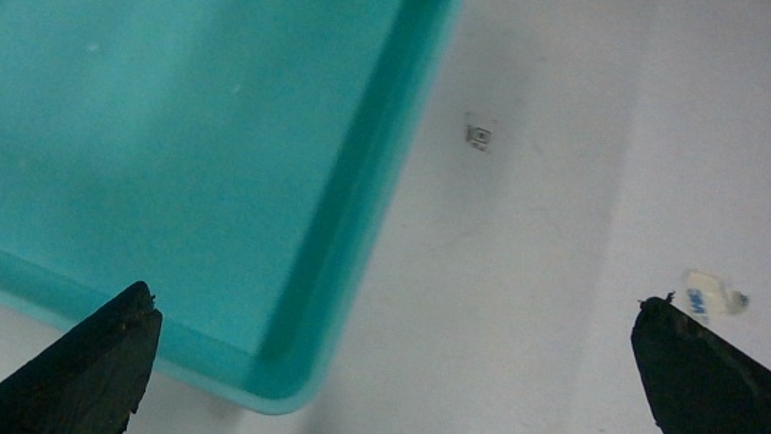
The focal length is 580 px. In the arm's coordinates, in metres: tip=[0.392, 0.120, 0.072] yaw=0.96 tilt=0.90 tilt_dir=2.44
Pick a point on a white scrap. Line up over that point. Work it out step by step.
White scrap: at (709, 296)
Going straight down, the gripper lands at: (345, 341)
Gap right in the image ≈ 0.196 m
Gap up in the image ≈ 0.035 m
Image right, in the arm's axes = (cos(yaw), sin(yaw)) = (cos(0.96), sin(0.96)) = (0.574, 0.819)
Image up, in the arm's axes = (-sin(yaw), cos(yaw)) = (-0.819, 0.574)
Move = gap right × image right + gap up × image up = 0.196 × (0.574, 0.819) + 0.035 × (-0.819, 0.574) = (0.084, 0.181) m
Goal = tip + move = (0.392, 0.120) + (0.084, 0.181) = (0.476, 0.301) m
Length of the move = √(0.084² + 0.181²) = 0.200 m
Already lined up (within 0.02 m)? 0.200 ≥ 0.02, so no
